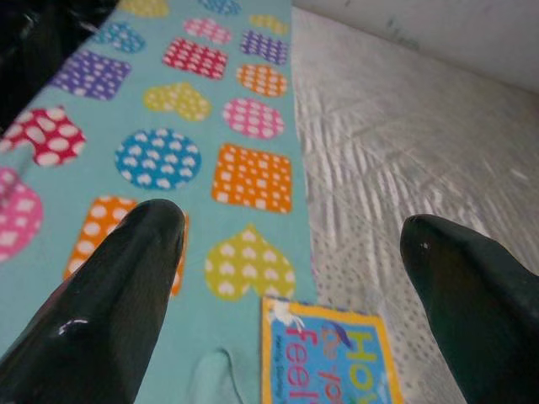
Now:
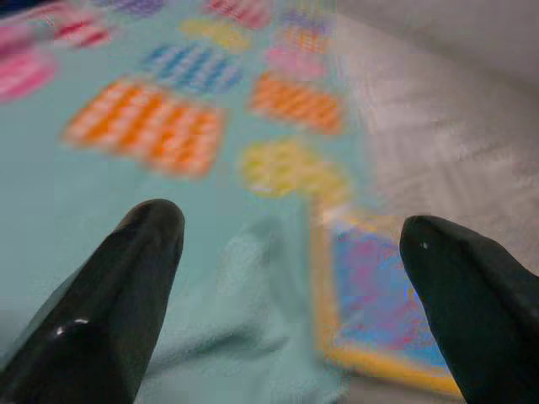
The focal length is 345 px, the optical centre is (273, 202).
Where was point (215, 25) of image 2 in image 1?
[177, 87]
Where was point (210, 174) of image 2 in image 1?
[183, 287]
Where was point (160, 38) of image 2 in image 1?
[127, 126]
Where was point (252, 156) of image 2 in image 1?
[216, 256]
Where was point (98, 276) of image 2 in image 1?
on the gripper
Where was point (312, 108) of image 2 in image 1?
[270, 176]
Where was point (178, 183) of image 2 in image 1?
hidden
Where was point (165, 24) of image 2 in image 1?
[130, 103]
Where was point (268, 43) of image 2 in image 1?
[228, 95]
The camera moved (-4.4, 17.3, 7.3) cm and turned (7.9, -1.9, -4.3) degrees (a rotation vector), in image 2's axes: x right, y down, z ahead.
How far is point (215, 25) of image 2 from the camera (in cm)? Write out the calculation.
Same point in image 1: (177, 87)
Lens distortion: small
Corrected for the turn = (177, 87) rotated by (-7.9, 1.9, 4.3) degrees = (199, 132)
Parallax in y = 132 - 25 = 107 px
Pixels from centre = 132 - 202 = -70 px
Depth = (focal length × move down - pixels from centre × move ahead) / parallax = (345 × 17.3 - (-70) × 7.3) / 107 = (5968.5 - (-511)) / 107 = 6479.5 / 107 = 60.6 cm
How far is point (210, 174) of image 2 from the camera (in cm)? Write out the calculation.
Same point in image 1: (183, 287)
Lens distortion: small
Corrected for the turn = (183, 287) rotated by (-7.9, 1.9, 4.3) degrees = (183, 332)
Parallax in y = 332 - 174 = 158 px
Pixels from centre = 332 - 202 = 130 px
Depth = (focal length × move down - pixels from centre × move ahead) / parallax = (345 × 17.3 - 130 × 7.3) / 158 = (5968.5 - 949) / 158 = 5019.5 / 158 = 31.8 cm
